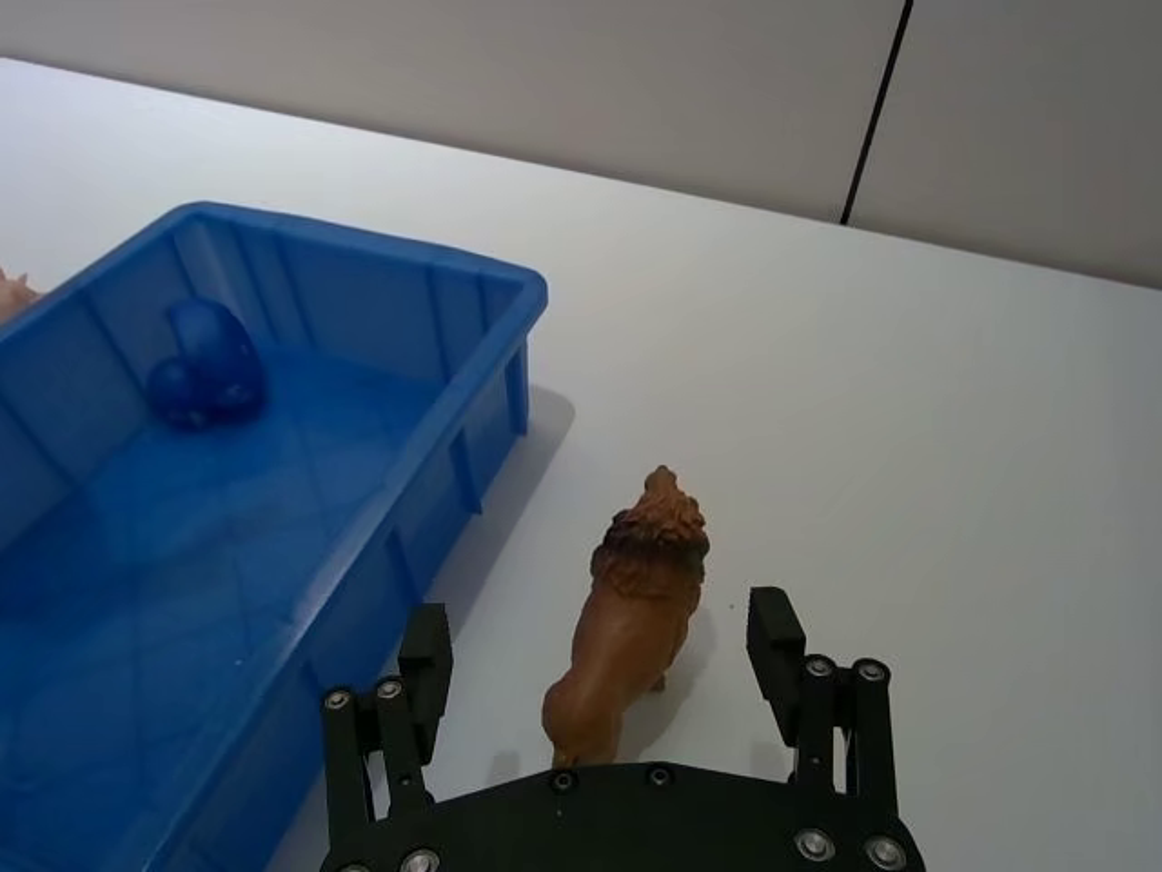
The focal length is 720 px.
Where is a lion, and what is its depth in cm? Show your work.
Location: (636, 602)
Opposite edges: (584, 607), (684, 641)
Size in the image = √((684 - 584)² + (641 - 607)²) = 106 px
True size ≈ 3.1 cm
Depth = focal length · true size / size in the image = 720 · 3.1 / 106 = 21.1 cm
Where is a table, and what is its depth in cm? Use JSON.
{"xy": [908, 402], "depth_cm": 34.1}
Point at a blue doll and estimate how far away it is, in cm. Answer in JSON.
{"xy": [206, 364], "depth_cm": 30.0}
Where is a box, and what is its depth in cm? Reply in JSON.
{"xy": [347, 242], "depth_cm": 29.7}
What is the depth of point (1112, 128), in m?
0.368
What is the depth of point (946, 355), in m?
0.365
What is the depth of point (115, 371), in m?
0.294
